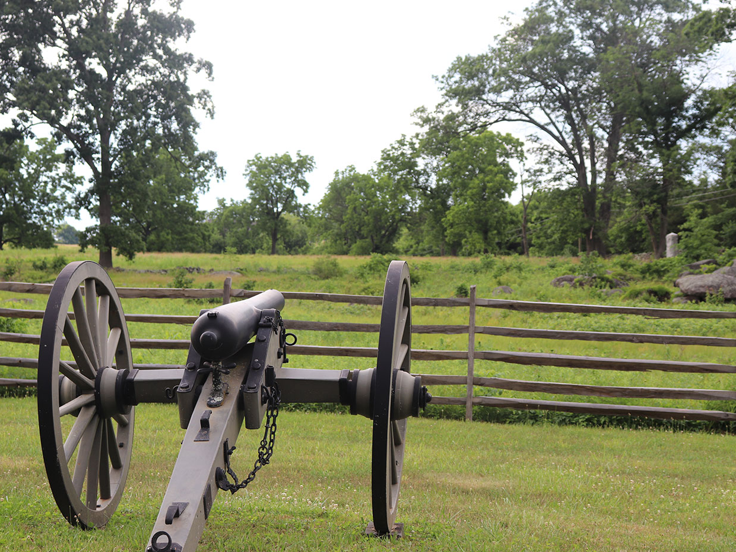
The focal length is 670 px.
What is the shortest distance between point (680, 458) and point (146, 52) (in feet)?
87.3

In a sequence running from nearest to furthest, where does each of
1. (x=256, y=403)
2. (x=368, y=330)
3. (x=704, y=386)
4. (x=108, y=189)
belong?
(x=256, y=403) → (x=368, y=330) → (x=704, y=386) → (x=108, y=189)

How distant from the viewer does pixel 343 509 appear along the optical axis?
13.7 feet

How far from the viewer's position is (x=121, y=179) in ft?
91.1

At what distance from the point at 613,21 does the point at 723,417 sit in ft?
102

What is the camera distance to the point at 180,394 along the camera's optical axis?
294cm

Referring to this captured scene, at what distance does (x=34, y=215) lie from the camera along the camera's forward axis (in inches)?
1746

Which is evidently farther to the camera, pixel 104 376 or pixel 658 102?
pixel 658 102

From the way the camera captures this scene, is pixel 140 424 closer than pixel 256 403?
No

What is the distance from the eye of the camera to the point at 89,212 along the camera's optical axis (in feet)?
93.3

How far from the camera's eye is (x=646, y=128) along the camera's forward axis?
32481 millimetres

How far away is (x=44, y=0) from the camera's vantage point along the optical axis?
85.6 ft

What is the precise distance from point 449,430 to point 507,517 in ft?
11.6

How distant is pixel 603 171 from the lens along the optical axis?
35.2 metres

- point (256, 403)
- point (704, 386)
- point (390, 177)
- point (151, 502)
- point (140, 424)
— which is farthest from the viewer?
point (390, 177)

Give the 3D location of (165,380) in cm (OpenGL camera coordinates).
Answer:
(-102, -53, -342)

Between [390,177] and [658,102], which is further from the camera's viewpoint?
[390,177]

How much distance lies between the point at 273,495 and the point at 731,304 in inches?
721

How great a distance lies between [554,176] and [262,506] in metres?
34.1

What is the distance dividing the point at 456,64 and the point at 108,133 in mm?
18249

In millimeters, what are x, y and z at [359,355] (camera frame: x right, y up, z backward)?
(-107, -1029, -8609)

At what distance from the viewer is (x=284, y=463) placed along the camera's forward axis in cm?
562

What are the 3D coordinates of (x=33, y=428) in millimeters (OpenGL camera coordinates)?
(-3322, -1520, -6770)
